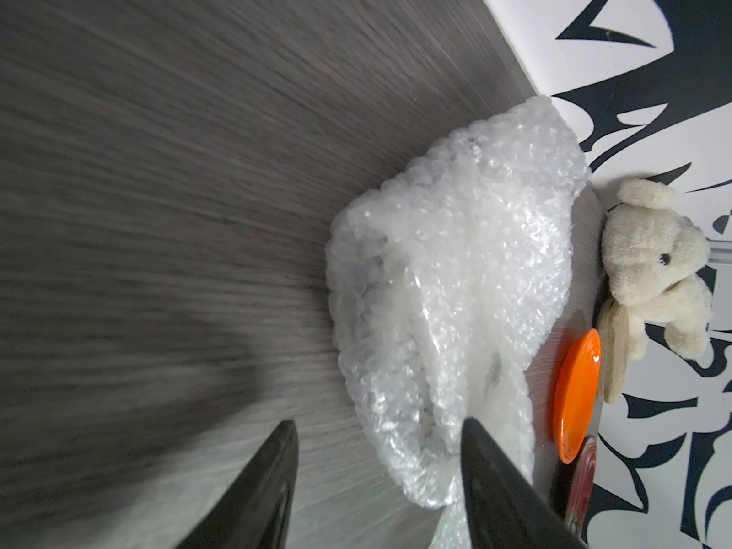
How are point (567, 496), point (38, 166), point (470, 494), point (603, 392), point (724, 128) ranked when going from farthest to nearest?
point (603, 392) > point (567, 496) > point (724, 128) > point (470, 494) > point (38, 166)

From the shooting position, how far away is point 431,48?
0.470 feet

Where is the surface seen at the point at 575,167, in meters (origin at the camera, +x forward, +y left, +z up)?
(0.152, -0.105, 0.050)

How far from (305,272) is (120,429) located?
64mm

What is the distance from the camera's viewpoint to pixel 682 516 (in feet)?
1.856

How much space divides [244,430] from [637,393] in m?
0.821

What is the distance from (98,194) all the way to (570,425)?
48.1 centimetres

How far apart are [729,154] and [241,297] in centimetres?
50.6

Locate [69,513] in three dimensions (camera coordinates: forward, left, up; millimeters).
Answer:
(74, 70, -53)

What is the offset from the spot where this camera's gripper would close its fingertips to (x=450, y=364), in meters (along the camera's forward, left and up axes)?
(0.011, -0.029, 0.019)

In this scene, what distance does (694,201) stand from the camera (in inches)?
17.23

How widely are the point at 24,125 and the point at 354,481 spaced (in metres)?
0.155

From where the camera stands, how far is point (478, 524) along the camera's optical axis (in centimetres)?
8.3

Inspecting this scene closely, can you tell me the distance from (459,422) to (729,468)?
78.0cm

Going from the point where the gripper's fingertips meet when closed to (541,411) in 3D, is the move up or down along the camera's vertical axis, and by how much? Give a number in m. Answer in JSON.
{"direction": "down", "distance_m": 0.092}

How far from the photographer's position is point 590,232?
0.388 m

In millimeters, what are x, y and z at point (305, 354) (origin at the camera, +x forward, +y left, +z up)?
(115, 22, -28)

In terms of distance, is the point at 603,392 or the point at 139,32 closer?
the point at 139,32

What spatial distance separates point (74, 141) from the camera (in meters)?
0.067

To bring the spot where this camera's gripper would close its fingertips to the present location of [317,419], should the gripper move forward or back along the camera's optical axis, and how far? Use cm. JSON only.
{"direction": "forward", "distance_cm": 2.6}

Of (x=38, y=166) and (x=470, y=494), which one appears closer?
(x=38, y=166)

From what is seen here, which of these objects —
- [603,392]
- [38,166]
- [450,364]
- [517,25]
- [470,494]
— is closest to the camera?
[38,166]

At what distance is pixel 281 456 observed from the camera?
0.081 m

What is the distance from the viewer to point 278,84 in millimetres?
96

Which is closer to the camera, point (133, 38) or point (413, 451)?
point (133, 38)

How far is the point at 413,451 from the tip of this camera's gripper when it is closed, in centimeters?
2.3

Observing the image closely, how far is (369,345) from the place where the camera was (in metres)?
0.102
